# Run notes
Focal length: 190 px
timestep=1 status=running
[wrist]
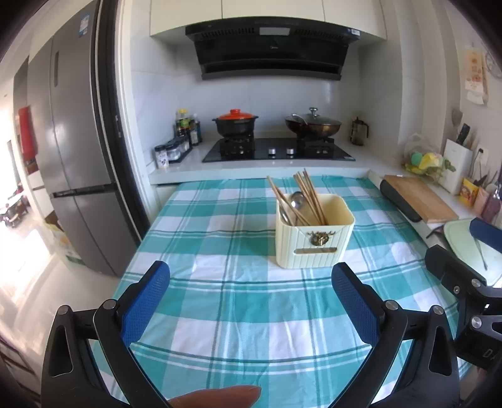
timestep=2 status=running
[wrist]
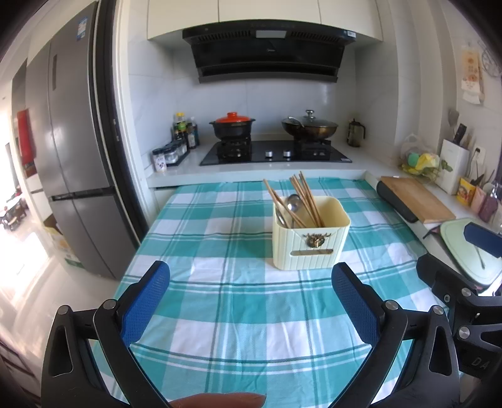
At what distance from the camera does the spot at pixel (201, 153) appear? around 1.065 m
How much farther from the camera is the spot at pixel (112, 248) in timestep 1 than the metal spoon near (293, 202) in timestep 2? 0.567 m
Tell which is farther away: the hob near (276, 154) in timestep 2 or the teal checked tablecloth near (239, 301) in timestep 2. the hob
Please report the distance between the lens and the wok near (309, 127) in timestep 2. around 0.858 m
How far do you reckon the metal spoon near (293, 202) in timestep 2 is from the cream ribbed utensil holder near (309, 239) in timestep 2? around 0.116 m
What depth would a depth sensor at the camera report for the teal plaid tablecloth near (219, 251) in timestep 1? around 0.480 m
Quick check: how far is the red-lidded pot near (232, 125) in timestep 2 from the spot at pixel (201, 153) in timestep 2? around 0.263 m
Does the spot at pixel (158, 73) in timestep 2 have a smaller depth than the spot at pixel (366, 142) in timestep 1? yes
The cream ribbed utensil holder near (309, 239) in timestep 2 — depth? around 0.370 m
